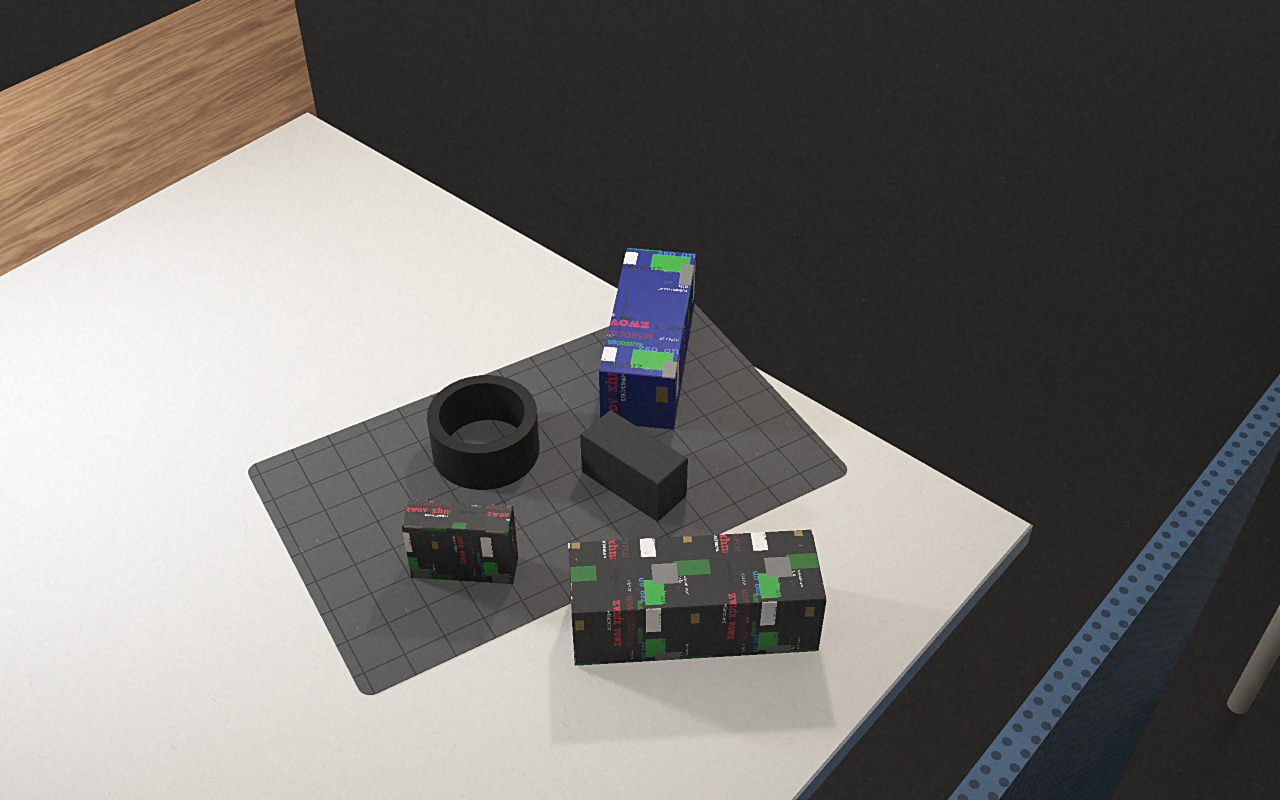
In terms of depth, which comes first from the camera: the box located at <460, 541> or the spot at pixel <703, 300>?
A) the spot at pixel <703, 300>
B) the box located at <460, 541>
B
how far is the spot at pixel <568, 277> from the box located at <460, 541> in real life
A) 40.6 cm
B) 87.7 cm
A
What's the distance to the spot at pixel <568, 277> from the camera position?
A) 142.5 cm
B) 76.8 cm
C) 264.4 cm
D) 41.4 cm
A
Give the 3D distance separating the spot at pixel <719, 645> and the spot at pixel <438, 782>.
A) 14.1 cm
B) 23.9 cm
B
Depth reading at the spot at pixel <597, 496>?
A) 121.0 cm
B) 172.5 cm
A
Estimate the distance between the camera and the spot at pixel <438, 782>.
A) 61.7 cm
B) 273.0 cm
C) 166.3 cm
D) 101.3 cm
D
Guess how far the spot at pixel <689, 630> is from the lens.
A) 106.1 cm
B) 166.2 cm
A
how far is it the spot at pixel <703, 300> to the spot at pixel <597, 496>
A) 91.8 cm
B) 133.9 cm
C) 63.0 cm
B
